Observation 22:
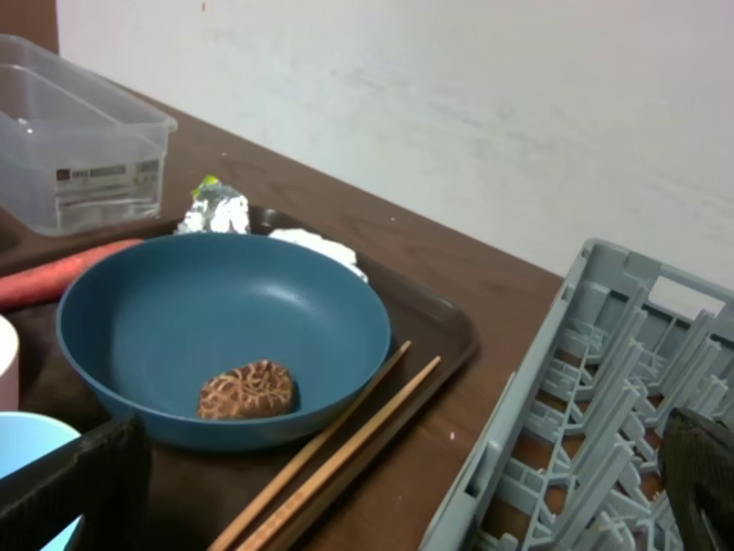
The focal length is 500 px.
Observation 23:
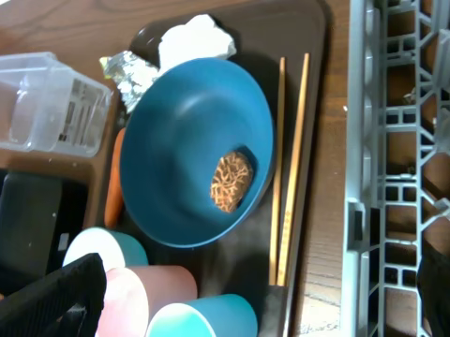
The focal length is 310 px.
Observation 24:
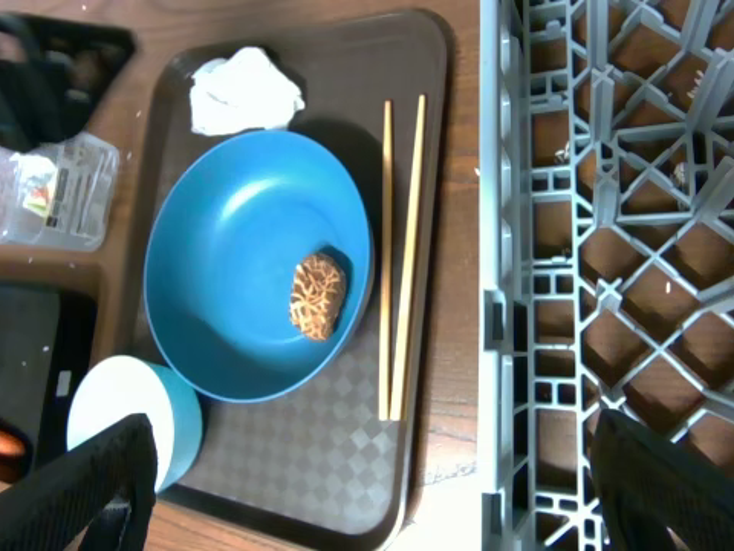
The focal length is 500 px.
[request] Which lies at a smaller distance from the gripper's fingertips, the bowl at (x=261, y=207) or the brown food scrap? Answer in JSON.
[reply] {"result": "brown food scrap"}
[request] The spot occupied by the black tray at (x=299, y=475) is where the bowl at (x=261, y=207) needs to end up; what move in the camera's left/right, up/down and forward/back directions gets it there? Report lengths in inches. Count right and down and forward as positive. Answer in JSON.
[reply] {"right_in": 2, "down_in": 8, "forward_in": -2}
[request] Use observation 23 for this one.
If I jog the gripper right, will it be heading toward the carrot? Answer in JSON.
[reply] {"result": false}
